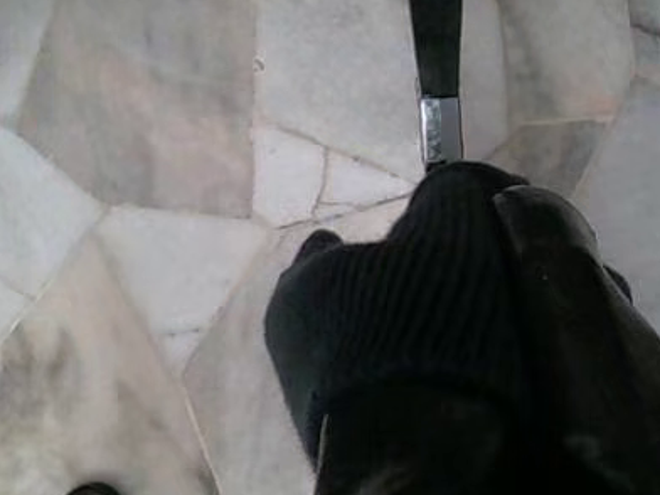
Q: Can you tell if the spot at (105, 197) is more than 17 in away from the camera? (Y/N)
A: Y
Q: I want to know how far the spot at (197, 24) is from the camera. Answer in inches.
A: Roughly 28.8 in.
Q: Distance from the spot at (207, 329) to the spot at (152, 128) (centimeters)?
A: That's roughly 21.8 cm.
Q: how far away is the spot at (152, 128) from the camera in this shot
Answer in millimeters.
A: I'd estimate 725 mm.
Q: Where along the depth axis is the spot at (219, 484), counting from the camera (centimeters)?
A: 66.8 cm, roughly.
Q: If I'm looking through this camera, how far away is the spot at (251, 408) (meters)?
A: About 0.671 m.
